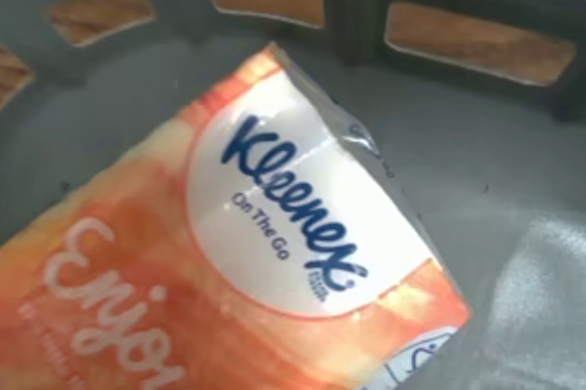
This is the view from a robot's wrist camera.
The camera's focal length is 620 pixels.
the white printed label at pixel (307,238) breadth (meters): 0.04
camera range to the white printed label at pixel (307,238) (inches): 4
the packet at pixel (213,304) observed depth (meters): 0.09
